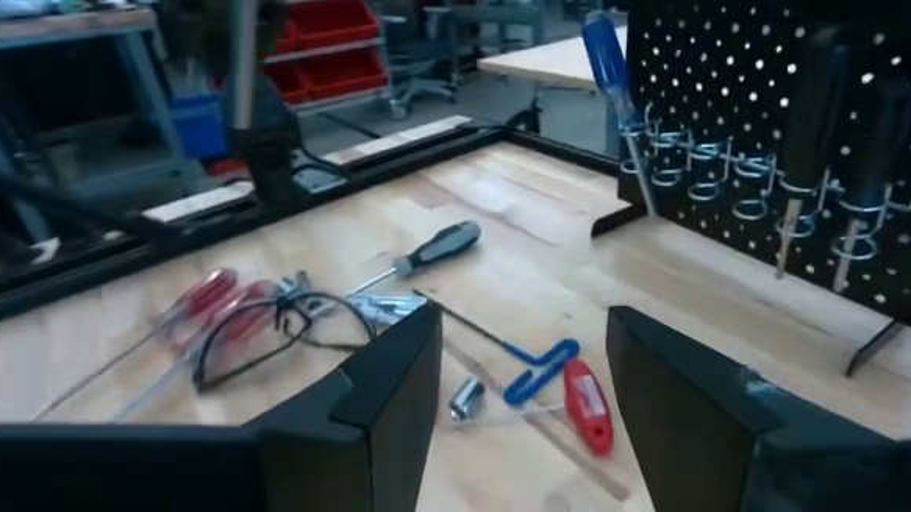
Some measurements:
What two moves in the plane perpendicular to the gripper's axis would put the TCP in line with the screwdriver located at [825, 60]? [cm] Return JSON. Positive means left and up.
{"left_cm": -20.6, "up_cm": 4.8}
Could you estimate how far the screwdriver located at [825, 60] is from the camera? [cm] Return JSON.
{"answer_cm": 31.4}
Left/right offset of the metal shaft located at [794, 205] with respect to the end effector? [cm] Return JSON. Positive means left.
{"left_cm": -21.9}
